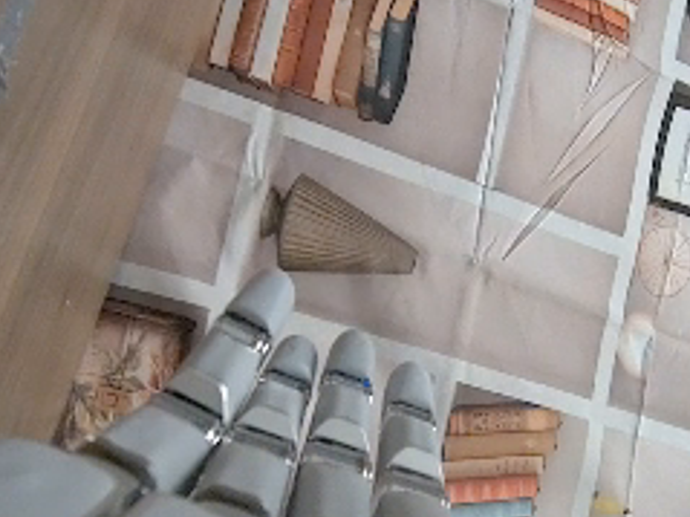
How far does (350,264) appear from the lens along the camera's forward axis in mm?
573

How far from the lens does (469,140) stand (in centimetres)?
60.8

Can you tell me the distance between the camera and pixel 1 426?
0.398 metres

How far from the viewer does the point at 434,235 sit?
58.9cm

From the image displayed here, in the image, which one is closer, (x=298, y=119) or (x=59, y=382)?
(x=59, y=382)

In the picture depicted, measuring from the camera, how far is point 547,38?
63.5 centimetres

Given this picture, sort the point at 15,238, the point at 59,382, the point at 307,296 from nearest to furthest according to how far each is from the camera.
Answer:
the point at 15,238 → the point at 59,382 → the point at 307,296

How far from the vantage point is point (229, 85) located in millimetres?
584

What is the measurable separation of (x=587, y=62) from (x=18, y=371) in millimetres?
544

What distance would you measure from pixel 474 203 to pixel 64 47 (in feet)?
1.181

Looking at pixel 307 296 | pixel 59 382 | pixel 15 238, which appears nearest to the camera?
pixel 15 238

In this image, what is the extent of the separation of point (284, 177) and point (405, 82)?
5.44 inches

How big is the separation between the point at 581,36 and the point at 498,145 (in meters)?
0.135

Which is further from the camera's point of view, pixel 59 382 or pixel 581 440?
pixel 581 440

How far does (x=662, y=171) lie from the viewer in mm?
632

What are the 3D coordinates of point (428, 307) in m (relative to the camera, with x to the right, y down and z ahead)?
(0.077, 0.042, 0.576)

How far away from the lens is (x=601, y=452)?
1.890ft

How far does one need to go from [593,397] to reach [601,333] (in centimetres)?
5.8

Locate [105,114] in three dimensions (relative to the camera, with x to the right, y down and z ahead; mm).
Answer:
(-140, -75, 422)

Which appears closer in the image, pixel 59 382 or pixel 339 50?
pixel 59 382

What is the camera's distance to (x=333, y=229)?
57.6 cm

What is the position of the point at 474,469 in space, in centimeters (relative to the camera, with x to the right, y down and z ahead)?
(12.0, 17.8, 55.8)

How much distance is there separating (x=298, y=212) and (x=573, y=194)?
26.2 cm
